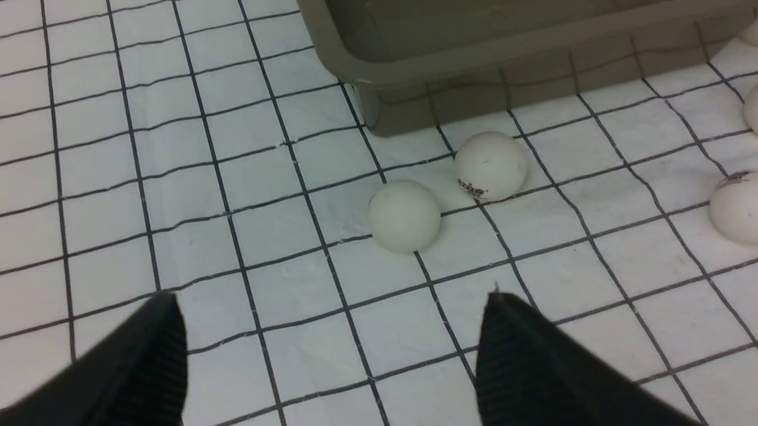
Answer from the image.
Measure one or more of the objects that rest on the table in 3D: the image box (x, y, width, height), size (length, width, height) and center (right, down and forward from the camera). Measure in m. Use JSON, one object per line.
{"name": "white ball", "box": [368, 180, 73, 74], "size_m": [0.037, 0.031, 0.035], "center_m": [0.013, 0.007, 0.361]}
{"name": "white ball", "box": [455, 132, 73, 70], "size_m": [0.038, 0.029, 0.039], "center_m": [0.063, -0.021, 0.379]}

